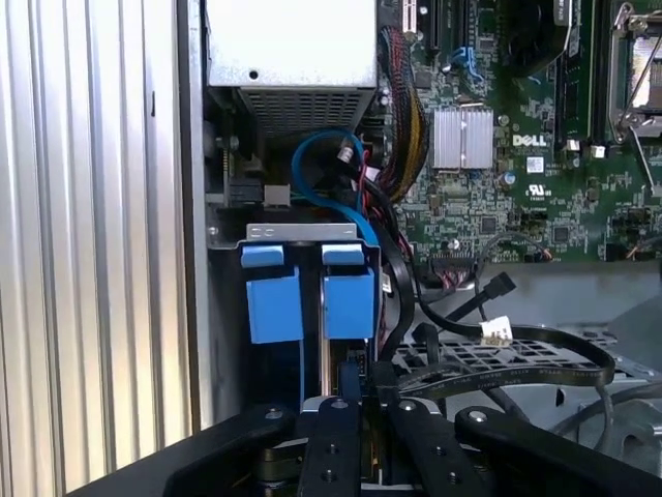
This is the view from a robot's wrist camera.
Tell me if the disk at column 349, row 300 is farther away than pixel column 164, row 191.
Nope.
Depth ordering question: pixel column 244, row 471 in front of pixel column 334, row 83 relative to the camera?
Yep.
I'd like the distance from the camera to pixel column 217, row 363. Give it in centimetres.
18.1
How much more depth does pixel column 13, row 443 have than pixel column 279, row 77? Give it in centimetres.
16.6
